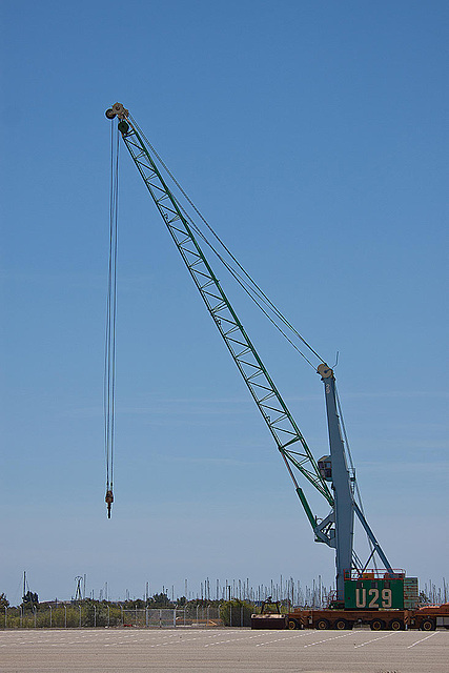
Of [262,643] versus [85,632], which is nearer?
[262,643]

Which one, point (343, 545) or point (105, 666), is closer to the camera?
point (105, 666)

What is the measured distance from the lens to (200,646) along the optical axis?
44781 millimetres

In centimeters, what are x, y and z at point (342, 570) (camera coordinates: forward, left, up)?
(7100, -905, -1798)

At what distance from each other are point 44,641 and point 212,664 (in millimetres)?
19263

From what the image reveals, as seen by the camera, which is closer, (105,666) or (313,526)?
(105,666)

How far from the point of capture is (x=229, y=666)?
32938mm

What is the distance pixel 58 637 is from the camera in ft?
181

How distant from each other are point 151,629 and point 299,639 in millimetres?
25042

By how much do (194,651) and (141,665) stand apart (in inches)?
297

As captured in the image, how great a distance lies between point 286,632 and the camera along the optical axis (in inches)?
2318

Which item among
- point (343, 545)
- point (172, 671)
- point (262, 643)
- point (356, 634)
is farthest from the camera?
point (343, 545)

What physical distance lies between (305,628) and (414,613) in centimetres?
764

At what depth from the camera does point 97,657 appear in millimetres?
37562

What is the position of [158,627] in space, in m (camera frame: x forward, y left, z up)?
(78.44, 5.63, -24.69)

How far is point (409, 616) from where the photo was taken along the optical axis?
63969 millimetres

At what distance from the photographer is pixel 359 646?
43562 millimetres

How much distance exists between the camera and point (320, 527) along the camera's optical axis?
73625 mm

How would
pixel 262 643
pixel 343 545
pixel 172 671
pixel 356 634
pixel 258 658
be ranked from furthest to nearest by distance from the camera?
1. pixel 343 545
2. pixel 356 634
3. pixel 262 643
4. pixel 258 658
5. pixel 172 671

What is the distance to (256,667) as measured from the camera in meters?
32.6

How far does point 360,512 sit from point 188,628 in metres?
16.7

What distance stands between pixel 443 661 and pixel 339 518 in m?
37.2

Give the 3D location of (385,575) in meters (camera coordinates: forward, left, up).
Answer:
(65.88, -11.47, -17.06)
